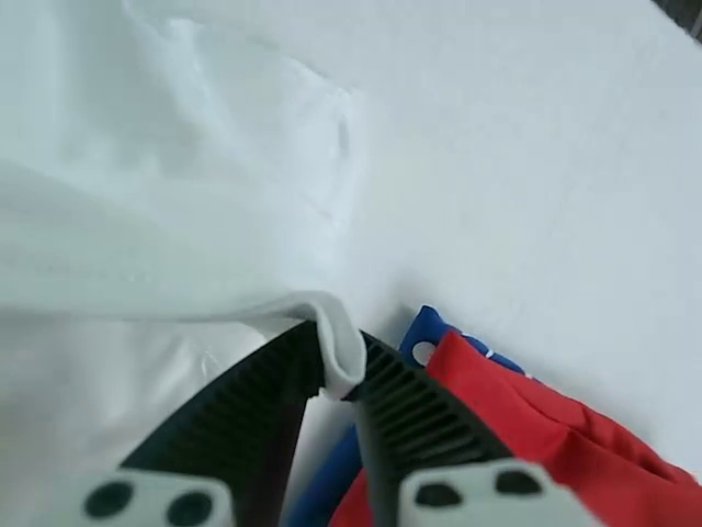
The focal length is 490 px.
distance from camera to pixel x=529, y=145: 23.9 centimeters.
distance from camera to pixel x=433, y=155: 22.7 centimeters.
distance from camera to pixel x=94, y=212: 15.9 centimeters.
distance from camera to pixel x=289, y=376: 9.4 centimeters.
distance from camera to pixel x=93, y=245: 15.8 centimeters.
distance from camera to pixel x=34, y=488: 18.4 centimeters.
